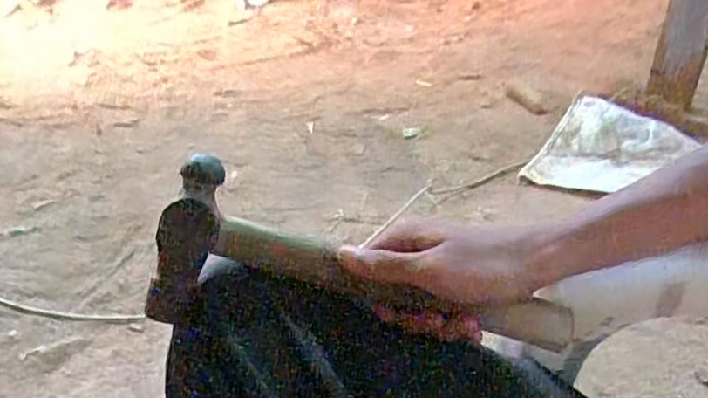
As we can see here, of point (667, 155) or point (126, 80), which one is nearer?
point (667, 155)

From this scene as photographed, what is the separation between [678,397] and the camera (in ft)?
3.46

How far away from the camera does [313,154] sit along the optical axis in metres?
1.82

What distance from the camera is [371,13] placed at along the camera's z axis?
8.722 ft

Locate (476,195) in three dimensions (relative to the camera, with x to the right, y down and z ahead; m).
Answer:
(0.321, -0.008, 1.620)

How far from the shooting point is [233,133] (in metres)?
2.03

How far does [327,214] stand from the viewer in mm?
1550

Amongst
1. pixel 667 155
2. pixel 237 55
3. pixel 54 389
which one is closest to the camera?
pixel 54 389

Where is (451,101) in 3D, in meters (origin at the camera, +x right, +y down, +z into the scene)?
(0.315, -0.315, 2.003)

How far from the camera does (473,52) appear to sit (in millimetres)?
2324

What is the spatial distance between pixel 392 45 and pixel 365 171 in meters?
1.06

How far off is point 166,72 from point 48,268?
1.35 metres

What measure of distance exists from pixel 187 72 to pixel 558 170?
1570 millimetres

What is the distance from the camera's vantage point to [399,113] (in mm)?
1912

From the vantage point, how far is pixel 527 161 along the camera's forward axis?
5.632 ft

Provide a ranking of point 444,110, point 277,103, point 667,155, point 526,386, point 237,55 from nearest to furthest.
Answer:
point 526,386 < point 667,155 < point 444,110 < point 277,103 < point 237,55

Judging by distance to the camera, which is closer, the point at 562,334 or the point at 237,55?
the point at 562,334

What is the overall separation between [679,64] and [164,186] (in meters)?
1.48

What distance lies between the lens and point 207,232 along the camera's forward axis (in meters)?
0.36

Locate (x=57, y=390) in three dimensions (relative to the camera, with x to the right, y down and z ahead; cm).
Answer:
(-51.6, 33.3, 107.8)

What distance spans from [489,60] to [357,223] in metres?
1.02

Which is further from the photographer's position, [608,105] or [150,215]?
[608,105]

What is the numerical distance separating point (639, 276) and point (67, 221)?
145.0 cm
